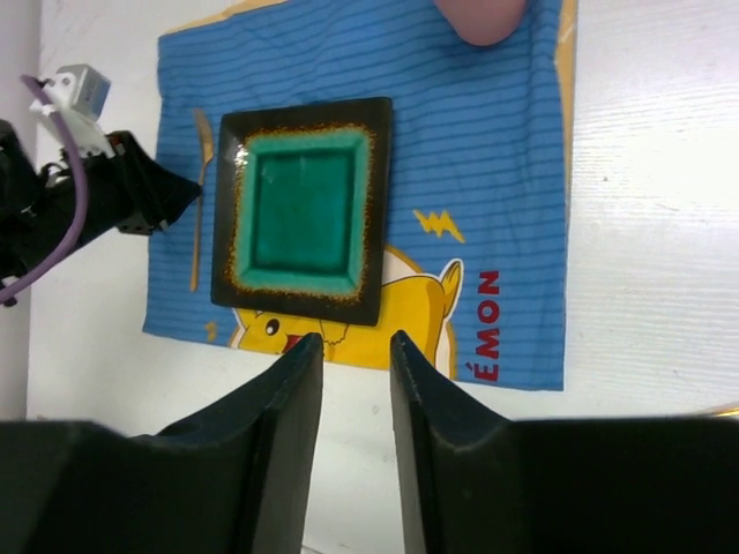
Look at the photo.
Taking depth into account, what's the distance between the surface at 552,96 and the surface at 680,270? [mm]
158
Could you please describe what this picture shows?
A robot's wrist camera looks down at a white table where a square plate and a fork rest on a blue cloth with a yellow cartoon character, with another robotic gripper reaching in from the left.
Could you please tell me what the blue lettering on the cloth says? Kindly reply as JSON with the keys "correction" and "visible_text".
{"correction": "The lettering is red, not blue.", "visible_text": "ÉMON"}
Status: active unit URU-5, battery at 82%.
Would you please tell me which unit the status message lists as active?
The active unit is URU-5.
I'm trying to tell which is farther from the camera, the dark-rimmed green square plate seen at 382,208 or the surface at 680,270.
dark-rimmed green square plate seen at 382,208
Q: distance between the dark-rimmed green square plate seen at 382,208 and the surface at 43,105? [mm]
290
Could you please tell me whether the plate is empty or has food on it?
The plate is empty.
